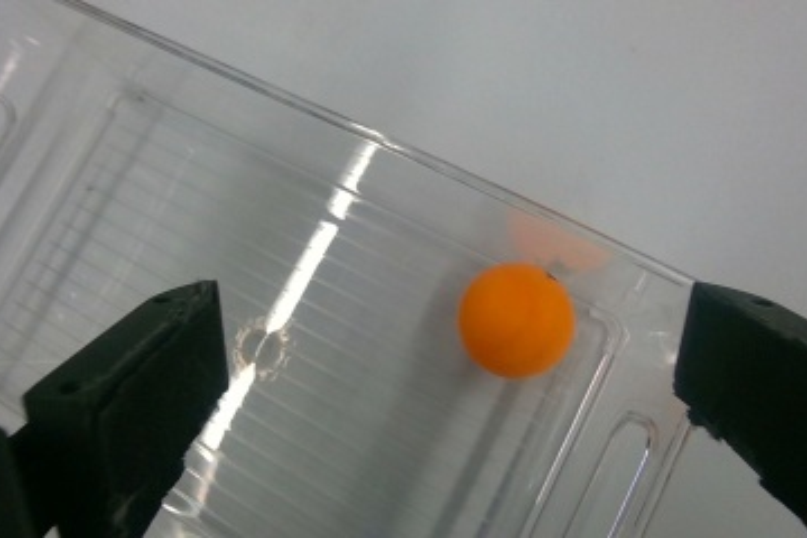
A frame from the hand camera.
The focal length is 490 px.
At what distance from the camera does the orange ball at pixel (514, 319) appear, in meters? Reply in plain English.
The orange ball at pixel (514, 319) appears at a camera distance of 0.158 m.

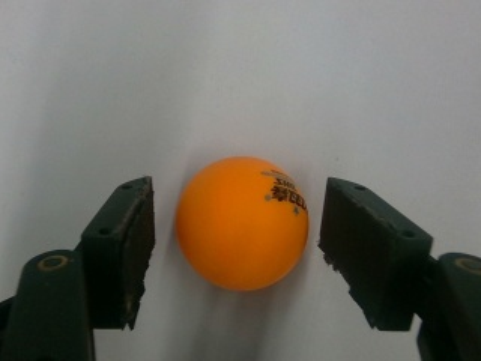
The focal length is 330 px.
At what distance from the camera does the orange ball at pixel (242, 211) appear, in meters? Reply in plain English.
The orange ball at pixel (242, 211) appears at a camera distance of 0.088 m.

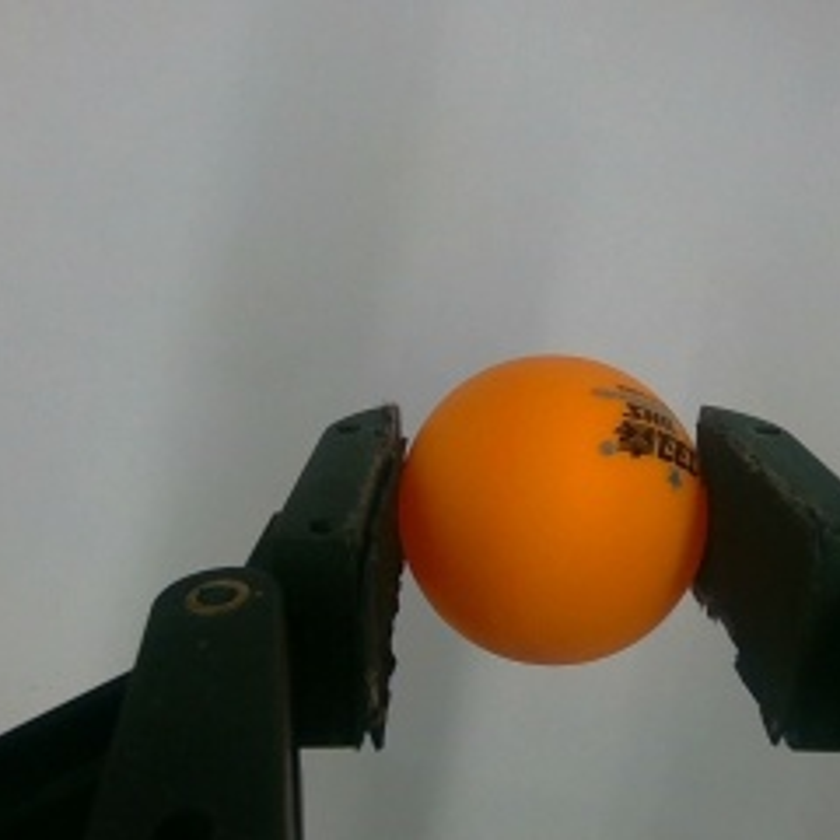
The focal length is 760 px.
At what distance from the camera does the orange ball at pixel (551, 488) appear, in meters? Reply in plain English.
The orange ball at pixel (551, 488) appears at a camera distance of 0.075 m.

